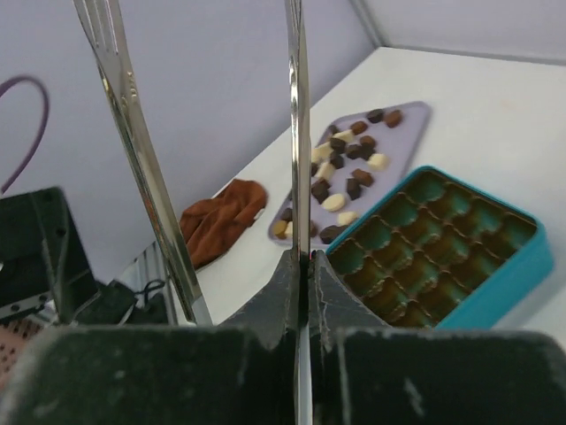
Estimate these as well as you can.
**Work out how far the spot at (180, 124) is from the camera's viewpoint. Round it.**
86 centimetres

**If you measured straight from the spot at (544, 174) to the spot at (336, 188) with a ruler, what would you get? Round it.**
30 centimetres

**The spot at (240, 254) from the spot at (6, 69), distance? Round it.**
54 centimetres

**In the actual world, the spot at (4, 57) is how far from the spot at (180, 124)? Round it.**
32 centimetres

